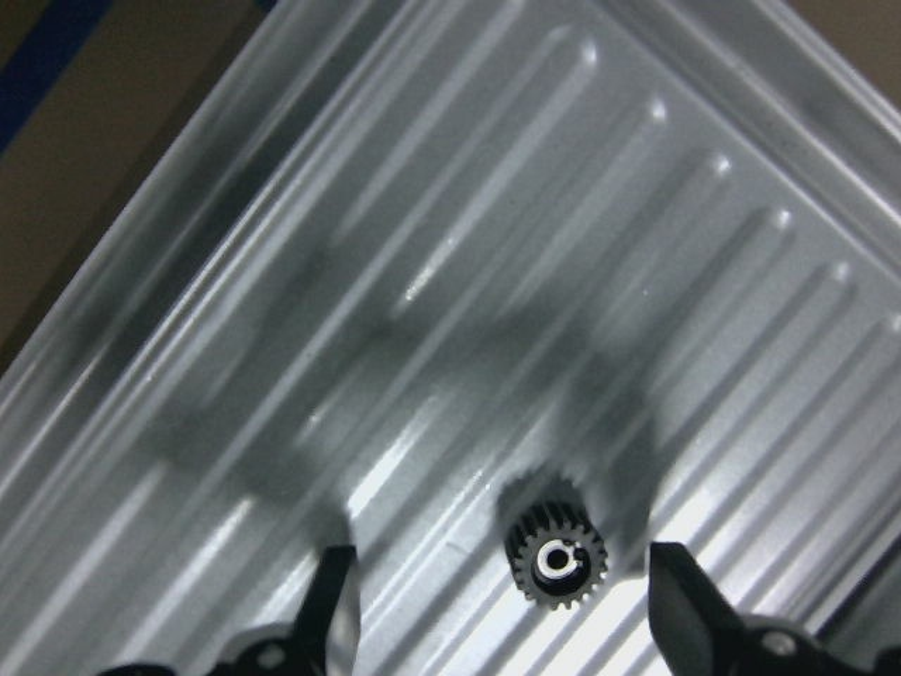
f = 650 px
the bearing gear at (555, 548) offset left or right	Right 11 millimetres
